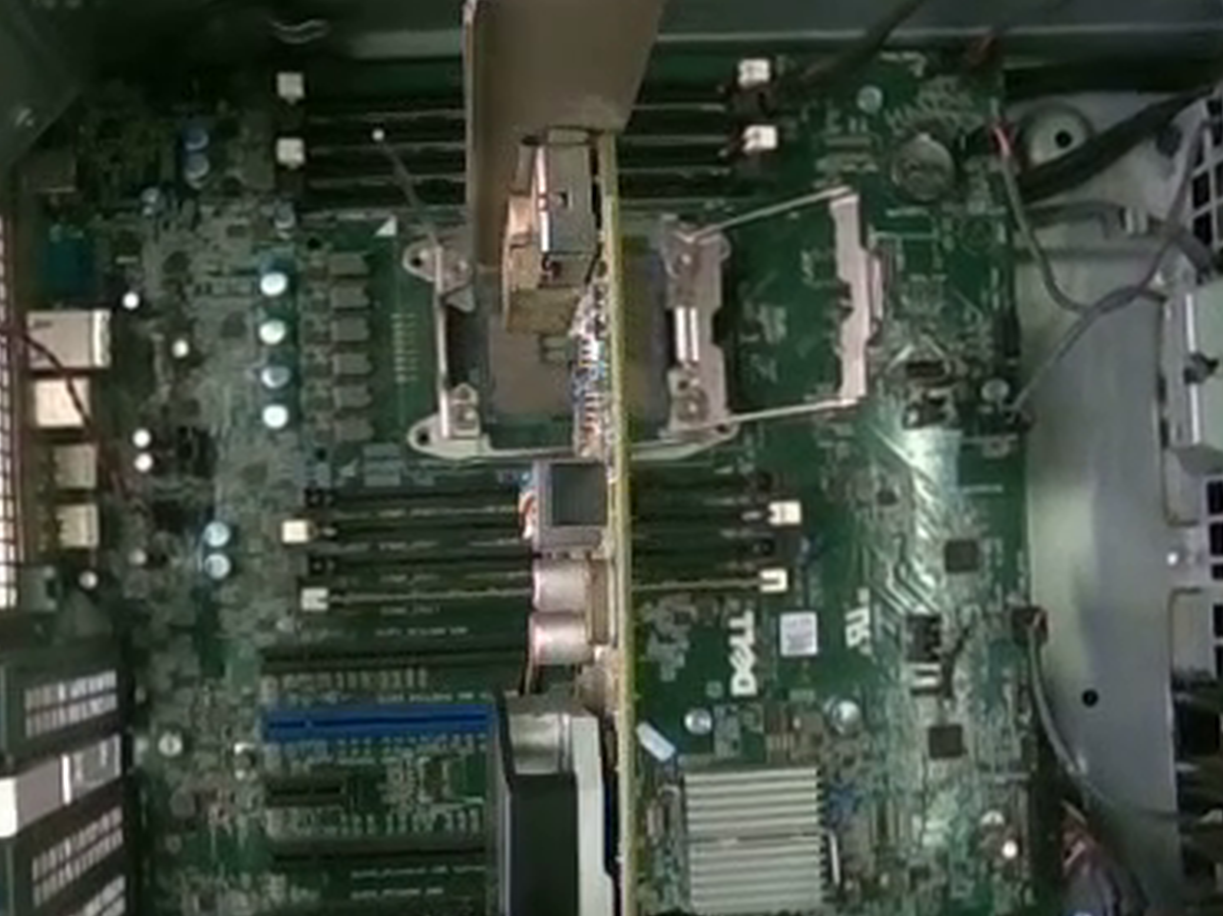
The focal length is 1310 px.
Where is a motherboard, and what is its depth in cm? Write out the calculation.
Position in the image: (295, 454)
Endpoints: (85, 578), (1018, 517)
Size in the image = √((1018 − 85)² + (578 − 517)²) = 935 px
Actual size ≈ 29.4 cm
Depth = focal length × actual size ÷ size in the image = 1310 × 29.4 ÷ 935 = 41.2 cm
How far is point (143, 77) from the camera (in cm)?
40.8
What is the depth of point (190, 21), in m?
0.381
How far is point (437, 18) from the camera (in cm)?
39.3
